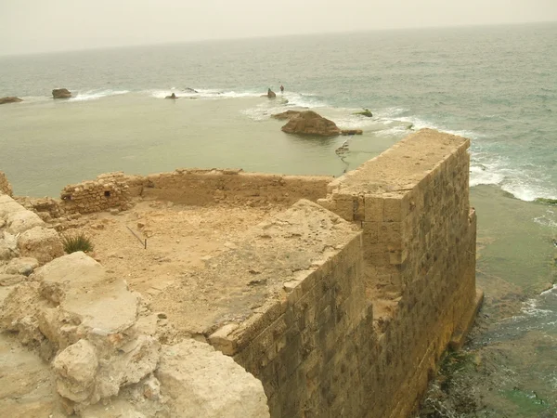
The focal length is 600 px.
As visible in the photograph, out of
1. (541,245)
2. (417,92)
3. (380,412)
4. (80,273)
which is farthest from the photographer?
(417,92)

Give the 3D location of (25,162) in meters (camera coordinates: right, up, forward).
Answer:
(-12.84, 2.38, 30.59)

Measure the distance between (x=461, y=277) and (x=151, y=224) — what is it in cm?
556

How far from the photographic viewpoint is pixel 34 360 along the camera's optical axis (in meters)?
3.88

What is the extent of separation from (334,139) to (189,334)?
2977cm

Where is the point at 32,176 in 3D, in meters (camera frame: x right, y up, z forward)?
(-11.19, 1.50, 27.36)

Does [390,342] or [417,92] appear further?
[417,92]

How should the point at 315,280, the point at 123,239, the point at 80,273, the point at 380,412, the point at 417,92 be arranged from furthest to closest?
the point at 417,92
the point at 123,239
the point at 380,412
the point at 315,280
the point at 80,273

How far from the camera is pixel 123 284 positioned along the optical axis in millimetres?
4176

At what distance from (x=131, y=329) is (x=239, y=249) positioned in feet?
7.57

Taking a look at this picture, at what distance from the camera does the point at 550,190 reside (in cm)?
2280

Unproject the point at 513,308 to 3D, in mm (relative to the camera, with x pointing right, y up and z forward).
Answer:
(5088, -2158, 13031)

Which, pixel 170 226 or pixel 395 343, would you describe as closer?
pixel 395 343

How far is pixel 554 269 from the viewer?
15.5m

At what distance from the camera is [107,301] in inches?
153

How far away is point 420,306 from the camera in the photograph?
337 inches

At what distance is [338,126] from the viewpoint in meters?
36.9

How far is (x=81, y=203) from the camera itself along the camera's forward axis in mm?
11367

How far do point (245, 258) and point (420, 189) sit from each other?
3250 mm

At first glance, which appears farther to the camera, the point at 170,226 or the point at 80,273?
the point at 170,226

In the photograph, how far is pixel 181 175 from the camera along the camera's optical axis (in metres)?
11.7

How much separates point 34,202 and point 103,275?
7239 mm

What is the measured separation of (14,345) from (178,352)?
1221 mm
